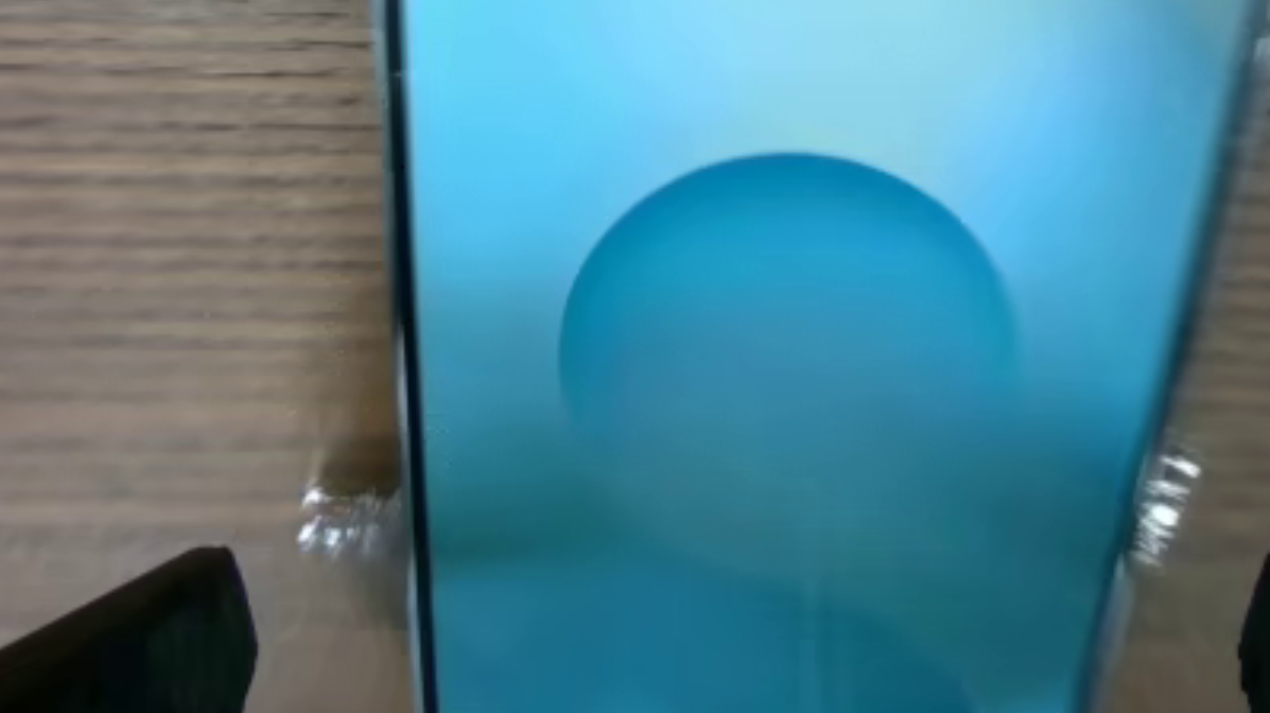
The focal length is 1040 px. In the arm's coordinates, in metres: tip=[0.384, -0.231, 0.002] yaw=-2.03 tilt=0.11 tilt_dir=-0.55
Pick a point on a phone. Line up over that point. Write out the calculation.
Phone: pixel (825, 62)
Where the gripper would land: (750, 571)
Offset right in the picture: about 0.006 m
Offset up in the picture: about 0.050 m
Picture right, in the arm's axes = (cos(yaw), sin(yaw)) = (cos(-2.03), sin(-2.03)) = (-0.443, -0.896)
Picture up, in the arm's axes = (-sin(yaw), cos(yaw)) = (0.896, -0.443)
Move = offset right * picture right + offset up * picture up = 0.006 * (-0.443, -0.896) + 0.050 * (0.896, -0.443) = (0.042, -0.028) m
New position = tip + move = (0.384, -0.231) + (0.042, -0.028) = (0.426, -0.259) m
Length of the move = sqrt(0.042^2 + (-0.028)^2) = 0.050 m
Lined up to begin with (within 0.02 m)? 0.050 >= 0.02, so no
